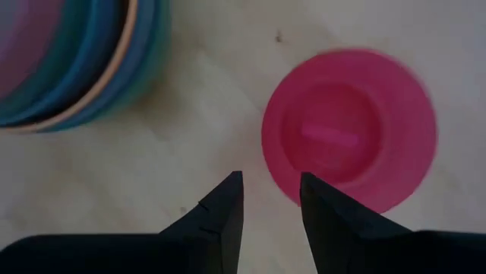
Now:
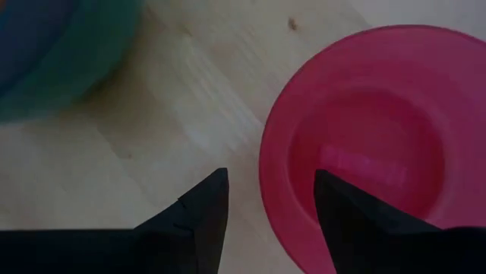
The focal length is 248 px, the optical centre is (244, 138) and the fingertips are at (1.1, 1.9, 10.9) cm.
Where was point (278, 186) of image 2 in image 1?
[275, 152]
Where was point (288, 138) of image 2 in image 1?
[279, 121]
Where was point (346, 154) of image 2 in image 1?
[318, 127]
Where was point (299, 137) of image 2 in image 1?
[286, 119]
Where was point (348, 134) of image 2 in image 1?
[320, 115]
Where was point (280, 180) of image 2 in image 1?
[275, 148]
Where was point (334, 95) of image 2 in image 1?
[309, 90]
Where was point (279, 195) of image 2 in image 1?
[276, 158]
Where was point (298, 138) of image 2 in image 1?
[286, 120]
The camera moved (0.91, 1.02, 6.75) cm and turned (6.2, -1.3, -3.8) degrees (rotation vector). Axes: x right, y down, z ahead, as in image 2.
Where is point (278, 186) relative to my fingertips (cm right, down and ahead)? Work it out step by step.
Same point in image 1: (275, 152)
Lens distortion: small
Without the rotation = (275, 152) rotated by (-6.2, 1.3, 3.8) degrees = (279, 182)
Shift in y = 182 - 186 = -4 px, too small to triangulate
Depth ≈ 13.2 cm
Right of the camera = (x - centre x) · depth / focal length = (278 - 244) · 13.2 / 248 = 1.8 cm
Down from the camera = (y - centre y) · depth / focal length = (186 - 138) · 13.2 / 248 = 2.6 cm
From the fingertips = (right, down, depth) - fingertips = (1.8, 2.6, 13.2) - (1.1, 1.9, 10.9) = (0.7, 0.7, 2.3) cm
Would closing now pinch that exact spot? no
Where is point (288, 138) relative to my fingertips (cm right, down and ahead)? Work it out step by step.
Same point in image 1: (279, 121)
Lens distortion: small
Without the rotation = (279, 121) rotated by (-6.2, 1.3, 3.8) degrees = (285, 150)
Shift in y = 150 - 138 = 12 px
Pixels from centre = 150 - 138 = 12 px
Depth = (focal length · move down - pixels from centre · move ahead) / shift = (248 · 1.02 - 12 · 6.75) / 12 = (252.96 - 81) / 12 = 171.96 / 12 = 14.3 cm
Right of the camera = (x - centre x) · depth / focal length = (288 - 244) · 14.3 / 248 = 2.5 cm
Down from the camera = (y - centre y) · depth / focal length = (138 - 138) · 14.3 / 248 = 0.0 cm
From the fingertips = (right, down, depth) - fingertips = (2.5, 0.0, 14.3) - (1.1, 1.9, 10.9) = (1.4, -1.9, 3.4) cm
Would closing now pinch that exact spot? no
